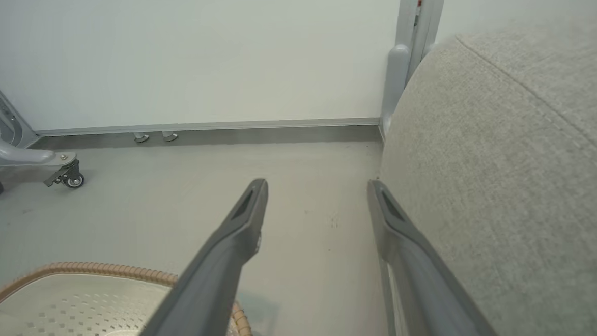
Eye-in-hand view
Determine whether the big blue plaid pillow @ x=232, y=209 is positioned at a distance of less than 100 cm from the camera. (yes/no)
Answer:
I can't see the big blue plaid pillow here.
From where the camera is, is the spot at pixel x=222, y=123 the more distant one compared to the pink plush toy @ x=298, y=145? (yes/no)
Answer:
I can't tell, because I don't see any pink plush toy.
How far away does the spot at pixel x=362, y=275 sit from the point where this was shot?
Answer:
Looks like 36.5 cm.
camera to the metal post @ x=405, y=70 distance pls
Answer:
The depth is 47.1 cm.
